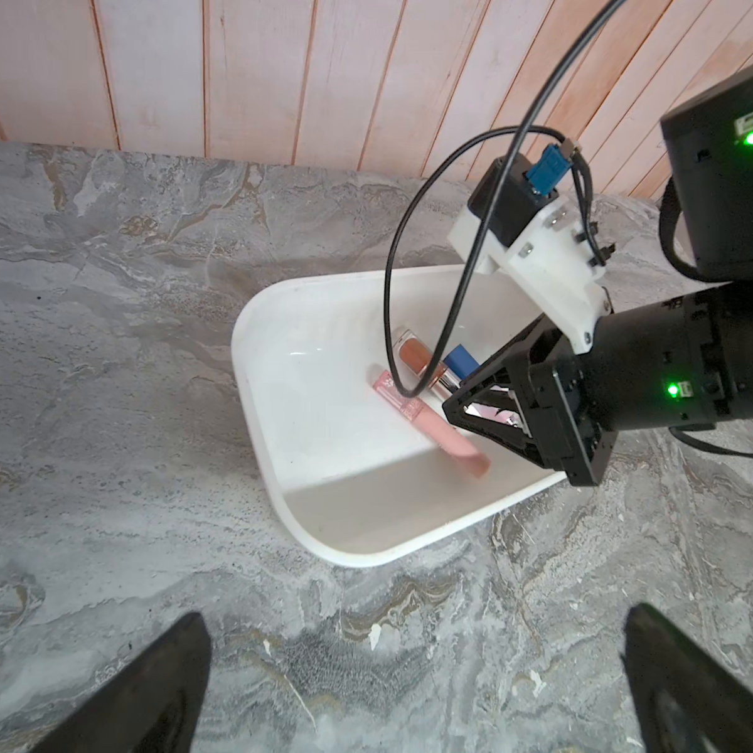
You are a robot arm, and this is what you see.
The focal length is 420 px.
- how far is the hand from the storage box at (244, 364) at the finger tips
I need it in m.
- 0.169 meters
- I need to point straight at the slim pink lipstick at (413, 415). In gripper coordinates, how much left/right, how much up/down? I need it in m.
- 0.003 meters to the left and 0.063 meters down
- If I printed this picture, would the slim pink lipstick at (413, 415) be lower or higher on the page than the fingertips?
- higher
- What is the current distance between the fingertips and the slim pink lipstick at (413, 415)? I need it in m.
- 0.201 meters
